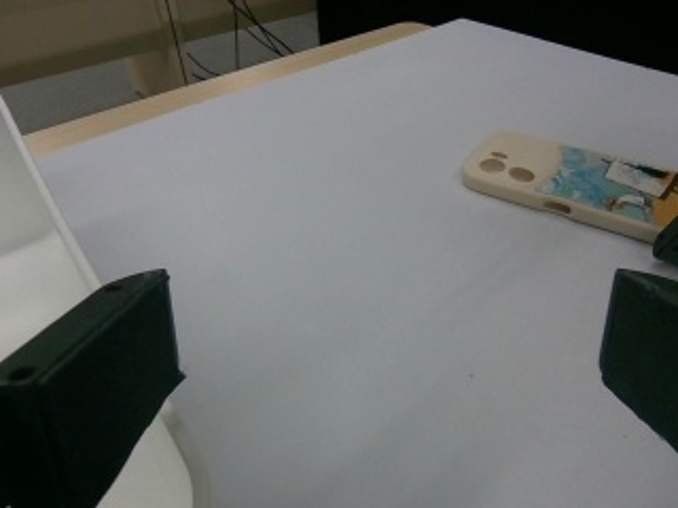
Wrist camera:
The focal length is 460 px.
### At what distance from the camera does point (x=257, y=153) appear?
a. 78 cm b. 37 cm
b

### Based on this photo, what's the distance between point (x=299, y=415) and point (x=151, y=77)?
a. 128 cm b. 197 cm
b

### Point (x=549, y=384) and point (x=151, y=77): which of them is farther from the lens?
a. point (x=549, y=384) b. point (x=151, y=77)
b

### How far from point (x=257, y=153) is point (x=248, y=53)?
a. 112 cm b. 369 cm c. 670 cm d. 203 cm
d

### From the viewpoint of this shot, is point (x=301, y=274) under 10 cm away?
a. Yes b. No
b

